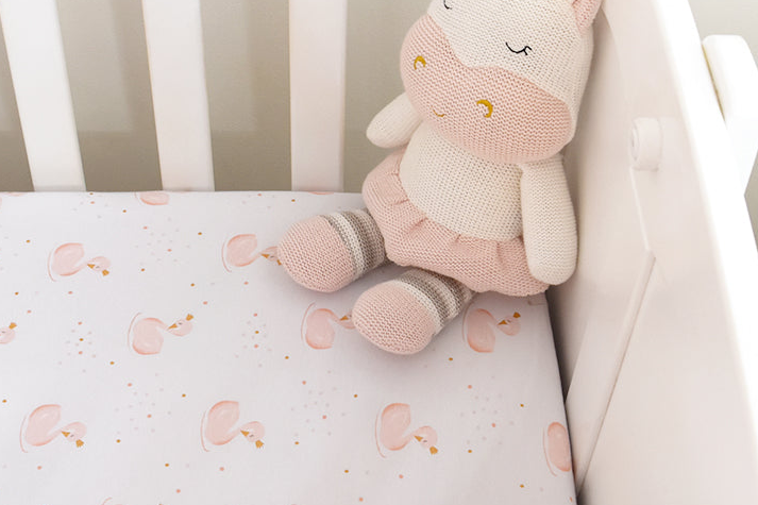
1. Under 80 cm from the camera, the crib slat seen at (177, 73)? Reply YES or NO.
NO
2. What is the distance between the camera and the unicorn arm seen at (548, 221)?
About 101.6 cm
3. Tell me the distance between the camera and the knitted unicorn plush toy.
About 98.9 cm
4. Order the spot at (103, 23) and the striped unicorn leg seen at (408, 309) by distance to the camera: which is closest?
The striped unicorn leg seen at (408, 309)
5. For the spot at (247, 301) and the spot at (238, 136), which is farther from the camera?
The spot at (238, 136)
